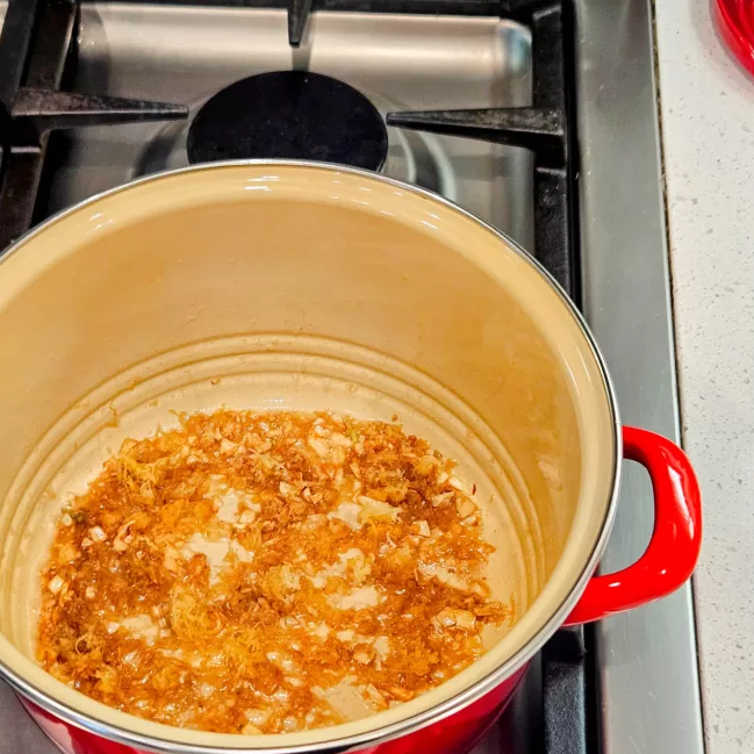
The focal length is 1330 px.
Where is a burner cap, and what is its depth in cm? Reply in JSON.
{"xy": [288, 122], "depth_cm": 67.2}
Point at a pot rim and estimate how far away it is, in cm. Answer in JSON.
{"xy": [306, 747], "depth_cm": 45.4}
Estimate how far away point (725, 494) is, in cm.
59.0
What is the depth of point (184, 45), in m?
0.728
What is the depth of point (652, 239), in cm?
63.5
